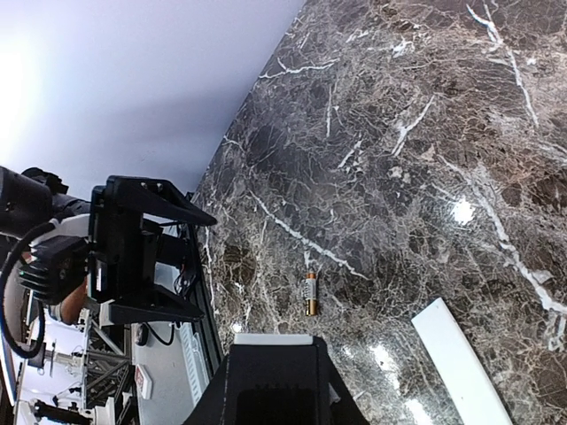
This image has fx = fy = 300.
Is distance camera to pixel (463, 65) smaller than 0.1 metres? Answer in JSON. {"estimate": false}
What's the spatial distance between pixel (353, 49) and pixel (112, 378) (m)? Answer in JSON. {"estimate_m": 3.838}
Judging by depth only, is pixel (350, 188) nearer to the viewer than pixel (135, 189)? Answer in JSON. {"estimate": false}
